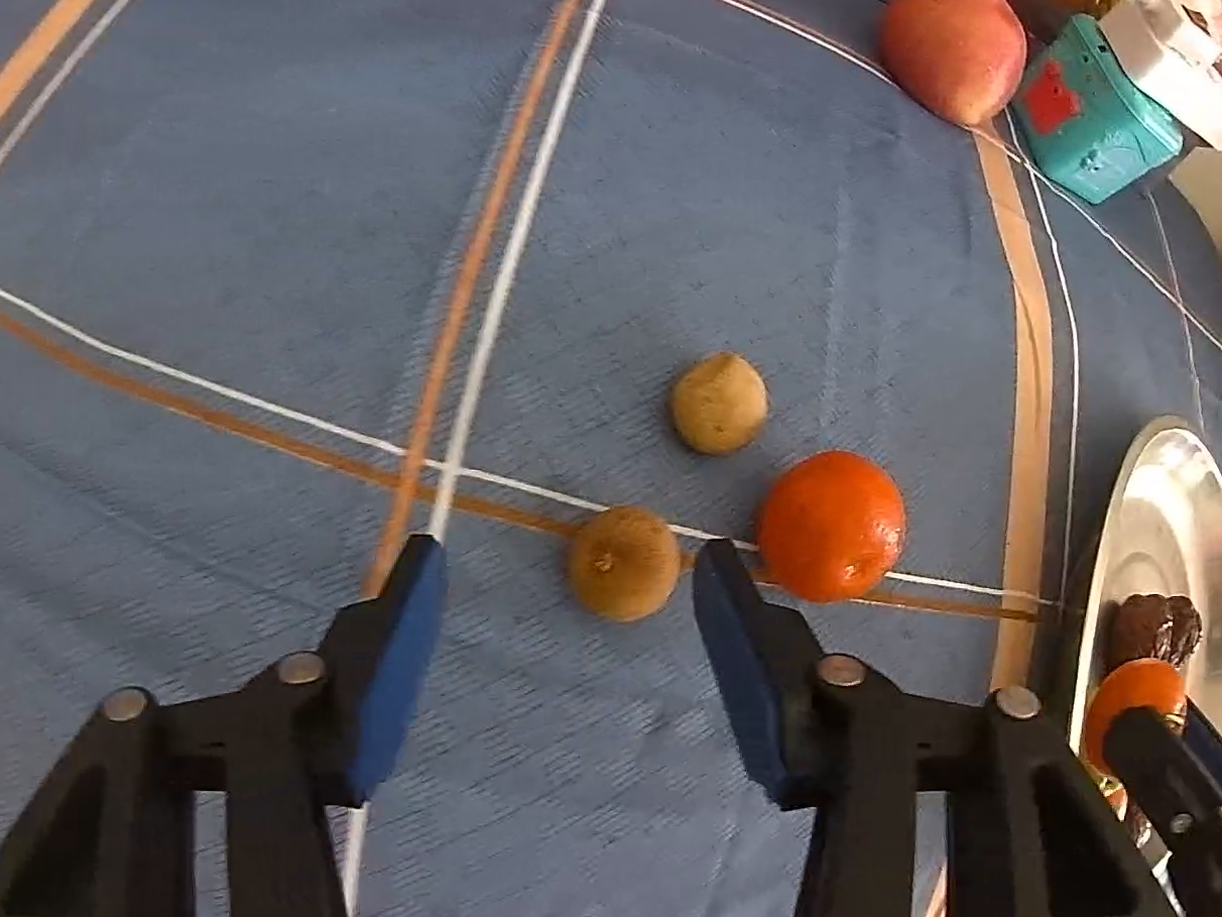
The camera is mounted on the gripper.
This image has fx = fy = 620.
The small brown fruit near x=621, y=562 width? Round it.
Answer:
1 inch
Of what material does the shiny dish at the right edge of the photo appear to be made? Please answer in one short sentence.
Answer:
The dish appears to be made of metal.
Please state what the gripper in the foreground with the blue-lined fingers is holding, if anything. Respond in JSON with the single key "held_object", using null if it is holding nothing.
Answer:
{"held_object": null}
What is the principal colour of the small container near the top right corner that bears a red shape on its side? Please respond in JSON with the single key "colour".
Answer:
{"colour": "turquoise"}
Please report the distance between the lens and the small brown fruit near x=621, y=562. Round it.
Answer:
5 inches
